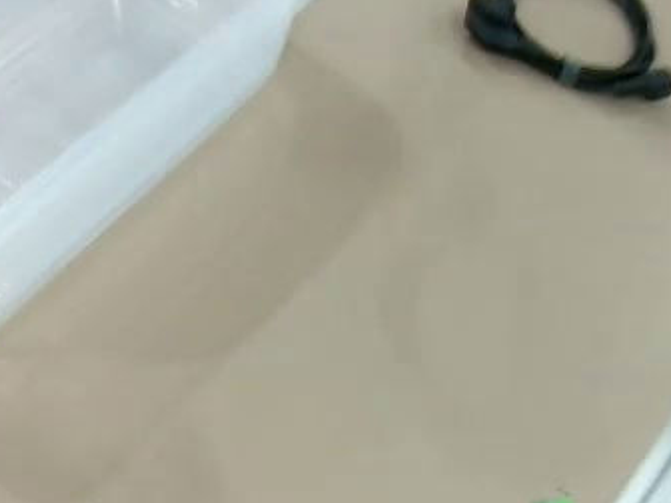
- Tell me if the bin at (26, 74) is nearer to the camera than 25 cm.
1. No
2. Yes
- 1. No
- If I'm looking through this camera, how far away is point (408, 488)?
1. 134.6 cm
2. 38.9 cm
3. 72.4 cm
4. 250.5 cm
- 2. 38.9 cm
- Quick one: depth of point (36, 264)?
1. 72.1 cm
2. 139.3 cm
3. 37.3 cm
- 3. 37.3 cm
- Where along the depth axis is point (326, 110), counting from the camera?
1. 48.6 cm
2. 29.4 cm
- 1. 48.6 cm
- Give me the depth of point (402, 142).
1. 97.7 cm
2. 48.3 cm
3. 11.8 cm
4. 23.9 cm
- 2. 48.3 cm
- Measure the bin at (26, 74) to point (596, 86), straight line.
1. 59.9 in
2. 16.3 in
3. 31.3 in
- 2. 16.3 in
